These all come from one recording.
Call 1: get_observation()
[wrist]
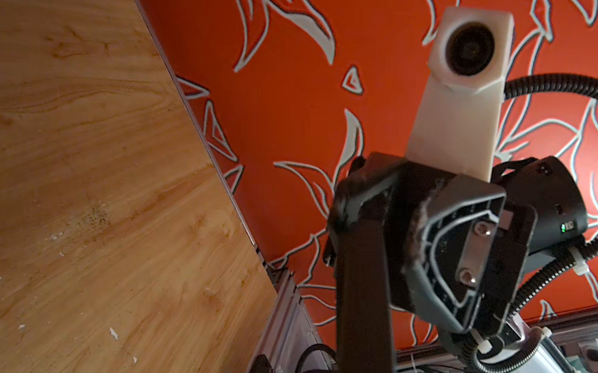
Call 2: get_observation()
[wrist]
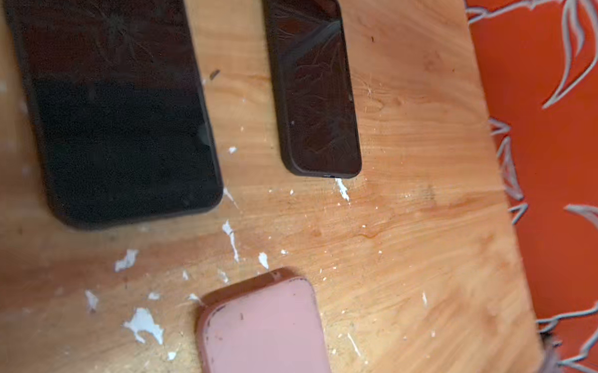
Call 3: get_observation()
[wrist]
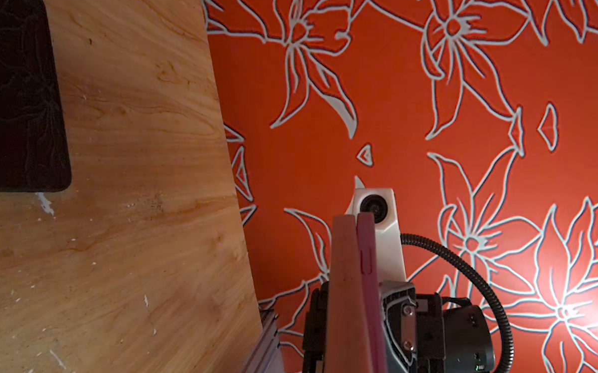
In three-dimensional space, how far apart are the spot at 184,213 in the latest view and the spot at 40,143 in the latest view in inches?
About 8in
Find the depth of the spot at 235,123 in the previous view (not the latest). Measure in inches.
About 8in
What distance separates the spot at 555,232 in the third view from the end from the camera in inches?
About 8in
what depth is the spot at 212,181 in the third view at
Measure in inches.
About 23in
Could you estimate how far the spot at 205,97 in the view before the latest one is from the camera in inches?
About 8in
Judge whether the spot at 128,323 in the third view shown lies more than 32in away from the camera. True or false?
False
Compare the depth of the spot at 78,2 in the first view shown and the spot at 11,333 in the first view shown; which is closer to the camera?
The spot at 11,333 in the first view shown
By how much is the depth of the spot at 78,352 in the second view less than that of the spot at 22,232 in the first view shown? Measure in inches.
6in
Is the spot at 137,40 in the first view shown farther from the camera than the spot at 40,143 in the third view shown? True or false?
True
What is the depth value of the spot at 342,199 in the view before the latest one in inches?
About 10in
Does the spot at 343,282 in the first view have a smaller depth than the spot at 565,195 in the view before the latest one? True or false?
True
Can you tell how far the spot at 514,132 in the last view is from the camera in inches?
About 25in
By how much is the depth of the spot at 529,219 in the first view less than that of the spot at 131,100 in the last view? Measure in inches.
11in
